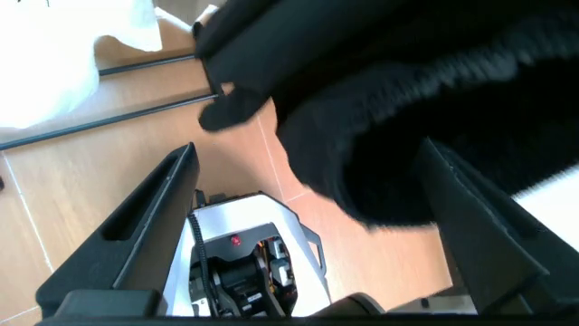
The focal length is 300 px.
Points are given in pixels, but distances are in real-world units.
[request] Say how far the spot at [119, 33] is from the spot at [54, 204]. Tell me briefly.
[reply] Straight line: 62.7cm.
[request] Say how far the spot at [59, 76] is from the spot at [137, 87]. Tell me briefly.
[reply] Straight line: 55.0cm.
[request] Say how far the spot at [303, 265] is from the spot at [206, 89]. Tell me briefly.
[reply] Straight line: 74.6cm.
[request] Where along the depth axis is the spot at [303, 265], counting from the camera? Tell me briefly.
[reply] 100.9cm, roughly.
[request] how about the spot at [59, 76], is it farther than 40cm from the camera
Return a boolean.
[reply] true
[request] How far into the scene is the spot at [206, 89], counting from the camera? Tell me briefly.
[reply] Estimated at 113.7cm.
[request] What's the z-distance of the spot at [119, 33] from the camera? Tell me briefly.
[reply] About 68.0cm.
[request] Compute the depth of the spot at [137, 87] in camera coordinates. Tell me briefly.
[reply] 104.4cm from the camera.
